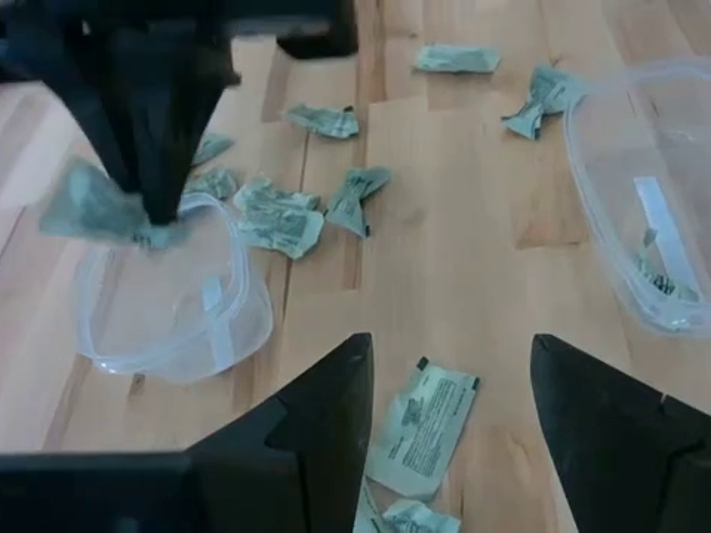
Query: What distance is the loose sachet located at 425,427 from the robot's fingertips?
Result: roughly 12.1 cm
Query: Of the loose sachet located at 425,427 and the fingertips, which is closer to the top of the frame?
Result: the fingertips
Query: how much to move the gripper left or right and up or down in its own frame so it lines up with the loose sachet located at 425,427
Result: 0.3 cm to the left and 8.6 cm down
